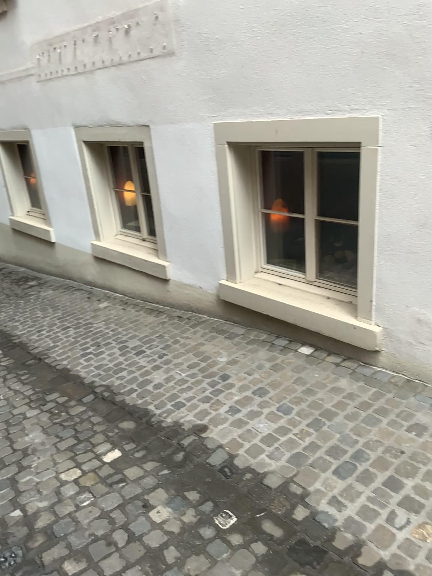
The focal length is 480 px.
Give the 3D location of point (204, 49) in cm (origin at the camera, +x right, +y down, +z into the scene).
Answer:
(-7, -156, 322)

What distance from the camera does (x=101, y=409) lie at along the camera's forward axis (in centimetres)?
293

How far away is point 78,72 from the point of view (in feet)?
15.1

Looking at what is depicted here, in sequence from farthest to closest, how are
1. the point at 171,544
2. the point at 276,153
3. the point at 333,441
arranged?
the point at 276,153
the point at 333,441
the point at 171,544

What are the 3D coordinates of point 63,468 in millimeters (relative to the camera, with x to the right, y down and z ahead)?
(-760, 931, 2402)

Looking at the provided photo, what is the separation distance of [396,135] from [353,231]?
1.13 metres

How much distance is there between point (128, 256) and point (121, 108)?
1457mm

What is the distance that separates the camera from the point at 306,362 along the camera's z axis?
308 centimetres

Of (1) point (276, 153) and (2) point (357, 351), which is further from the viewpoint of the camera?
(1) point (276, 153)

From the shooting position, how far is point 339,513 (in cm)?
197

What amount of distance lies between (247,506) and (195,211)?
7.81 ft

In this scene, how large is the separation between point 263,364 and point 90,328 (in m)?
1.85

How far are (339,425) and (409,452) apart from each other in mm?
361

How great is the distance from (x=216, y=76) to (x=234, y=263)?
1313 millimetres

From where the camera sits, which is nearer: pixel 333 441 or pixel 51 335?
pixel 333 441

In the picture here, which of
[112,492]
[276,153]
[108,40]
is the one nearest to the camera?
[112,492]

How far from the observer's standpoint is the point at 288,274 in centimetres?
370

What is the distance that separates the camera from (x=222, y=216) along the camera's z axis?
11.7 feet

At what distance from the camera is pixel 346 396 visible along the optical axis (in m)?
2.68

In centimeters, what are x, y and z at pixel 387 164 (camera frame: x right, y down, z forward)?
(88, -60, 247)

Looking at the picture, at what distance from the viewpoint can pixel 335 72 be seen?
254 centimetres

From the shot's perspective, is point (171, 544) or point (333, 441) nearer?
point (171, 544)

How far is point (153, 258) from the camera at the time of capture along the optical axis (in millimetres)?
4559
